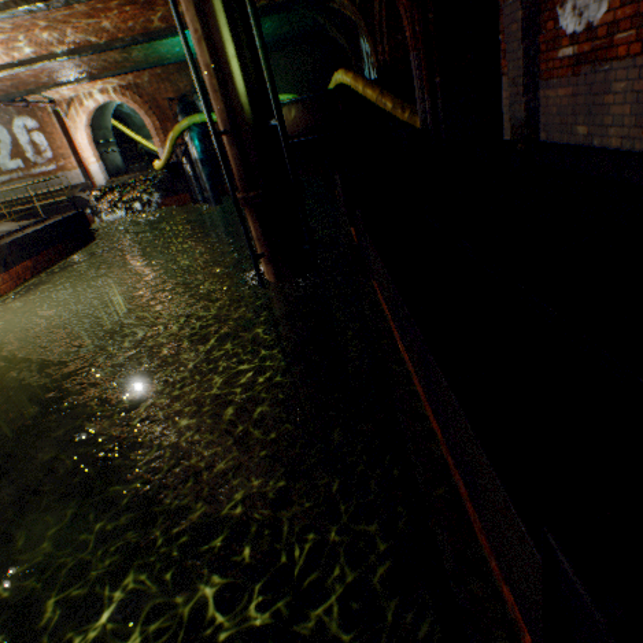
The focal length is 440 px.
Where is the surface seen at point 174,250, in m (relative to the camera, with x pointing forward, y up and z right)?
(23.66, 3.65, -7.54)

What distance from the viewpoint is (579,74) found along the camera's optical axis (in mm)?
4286

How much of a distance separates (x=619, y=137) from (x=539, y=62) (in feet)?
5.55

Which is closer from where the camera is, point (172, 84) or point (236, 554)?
point (236, 554)

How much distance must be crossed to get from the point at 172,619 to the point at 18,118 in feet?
81.3

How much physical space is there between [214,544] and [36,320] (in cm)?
964

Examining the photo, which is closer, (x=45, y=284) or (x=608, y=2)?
(x=608, y=2)

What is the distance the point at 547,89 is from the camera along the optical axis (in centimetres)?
491

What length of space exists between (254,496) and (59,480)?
515cm

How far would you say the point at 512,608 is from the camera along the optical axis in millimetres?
2381

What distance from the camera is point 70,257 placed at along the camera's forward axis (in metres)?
16.3

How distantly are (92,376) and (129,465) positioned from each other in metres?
5.00

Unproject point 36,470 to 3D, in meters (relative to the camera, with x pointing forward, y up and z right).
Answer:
(11.26, -3.70, -6.95)

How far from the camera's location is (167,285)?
922 inches

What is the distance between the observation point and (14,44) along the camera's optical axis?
12.5 metres

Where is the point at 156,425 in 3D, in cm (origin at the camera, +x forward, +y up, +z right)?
(1262, -295, -456)

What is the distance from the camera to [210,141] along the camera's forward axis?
23.6 metres

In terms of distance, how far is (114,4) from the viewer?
11.4 metres

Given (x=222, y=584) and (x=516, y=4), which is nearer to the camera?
(x=516, y=4)

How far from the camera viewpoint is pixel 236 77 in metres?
7.15

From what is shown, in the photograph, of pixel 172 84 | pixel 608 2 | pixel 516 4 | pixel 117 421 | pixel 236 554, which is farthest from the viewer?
pixel 172 84

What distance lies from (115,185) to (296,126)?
16.6 m

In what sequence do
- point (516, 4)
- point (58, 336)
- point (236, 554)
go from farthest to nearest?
point (58, 336), point (236, 554), point (516, 4)
